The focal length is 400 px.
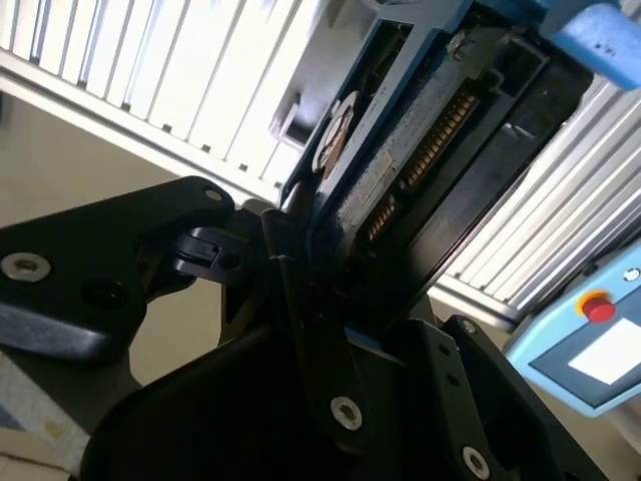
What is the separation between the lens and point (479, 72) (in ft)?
0.272

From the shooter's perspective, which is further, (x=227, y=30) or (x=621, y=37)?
(x=227, y=30)

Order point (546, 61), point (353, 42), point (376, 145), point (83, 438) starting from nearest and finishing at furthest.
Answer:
point (83, 438) → point (546, 61) → point (376, 145) → point (353, 42)

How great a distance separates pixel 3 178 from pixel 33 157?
14.3 centimetres

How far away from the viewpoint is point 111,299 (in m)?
0.067

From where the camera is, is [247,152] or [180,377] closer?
[180,377]

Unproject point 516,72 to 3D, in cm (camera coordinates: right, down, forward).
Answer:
(4.0, -3.5, 8.0)

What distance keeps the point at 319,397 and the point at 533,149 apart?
6.6cm

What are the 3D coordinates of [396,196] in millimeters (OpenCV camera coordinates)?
(19, -12, 99)

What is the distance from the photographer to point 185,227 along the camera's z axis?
3.64 inches

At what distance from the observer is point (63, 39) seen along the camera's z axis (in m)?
0.339

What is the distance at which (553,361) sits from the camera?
496mm

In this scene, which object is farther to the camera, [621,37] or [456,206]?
[456,206]

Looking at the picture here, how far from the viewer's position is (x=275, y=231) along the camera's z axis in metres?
0.109

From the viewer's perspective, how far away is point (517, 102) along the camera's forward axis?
81 mm

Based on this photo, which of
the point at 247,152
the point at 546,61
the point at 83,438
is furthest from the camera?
the point at 247,152

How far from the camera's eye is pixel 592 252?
46.1 cm

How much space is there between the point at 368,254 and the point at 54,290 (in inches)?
2.69

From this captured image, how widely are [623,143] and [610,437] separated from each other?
2.342m

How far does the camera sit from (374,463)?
2.53 inches

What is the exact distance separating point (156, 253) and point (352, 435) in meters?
0.057

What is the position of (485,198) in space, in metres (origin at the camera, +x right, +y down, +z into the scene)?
(0.037, -0.010, 0.088)

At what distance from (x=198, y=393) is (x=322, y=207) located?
0.255 feet
